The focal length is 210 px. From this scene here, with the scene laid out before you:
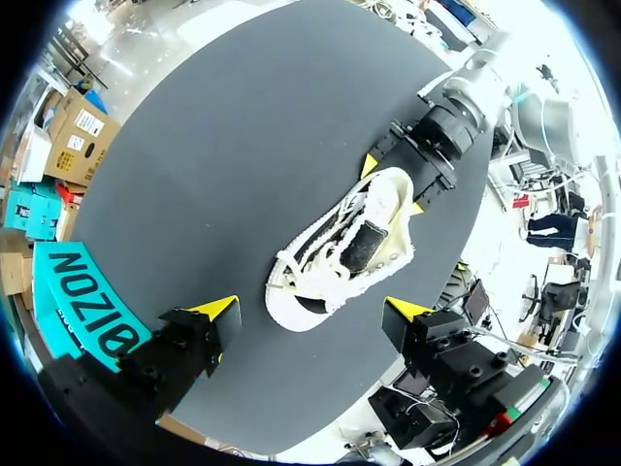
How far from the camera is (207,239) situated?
0.26 m

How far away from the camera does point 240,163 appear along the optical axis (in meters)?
0.27

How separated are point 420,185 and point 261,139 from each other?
0.888ft

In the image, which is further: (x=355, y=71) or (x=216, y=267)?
(x=355, y=71)

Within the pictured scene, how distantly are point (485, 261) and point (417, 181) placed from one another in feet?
5.55

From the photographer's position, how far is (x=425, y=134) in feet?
0.73

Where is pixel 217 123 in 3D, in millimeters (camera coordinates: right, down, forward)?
(-149, -166, 268)

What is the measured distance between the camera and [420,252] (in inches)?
12.24

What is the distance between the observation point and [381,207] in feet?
0.91

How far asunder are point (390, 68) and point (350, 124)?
0.21 m

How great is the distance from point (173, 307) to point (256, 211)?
0.676 ft

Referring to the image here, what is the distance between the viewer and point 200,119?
264mm

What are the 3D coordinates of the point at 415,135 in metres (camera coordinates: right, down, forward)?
(0.148, -0.134, 0.246)

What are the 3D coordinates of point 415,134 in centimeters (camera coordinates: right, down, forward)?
(14.8, -13.5, 24.5)

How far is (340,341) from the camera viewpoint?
28.7 cm

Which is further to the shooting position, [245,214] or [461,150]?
[245,214]

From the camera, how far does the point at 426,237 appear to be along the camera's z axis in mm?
314

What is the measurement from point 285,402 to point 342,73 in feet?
2.02

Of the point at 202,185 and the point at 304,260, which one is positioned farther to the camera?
the point at 202,185

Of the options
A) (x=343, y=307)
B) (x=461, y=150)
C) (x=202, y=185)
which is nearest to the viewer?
(x=461, y=150)

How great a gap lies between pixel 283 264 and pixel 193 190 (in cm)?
17.3

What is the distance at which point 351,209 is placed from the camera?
233 millimetres

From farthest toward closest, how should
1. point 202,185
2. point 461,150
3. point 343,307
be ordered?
point 343,307
point 202,185
point 461,150
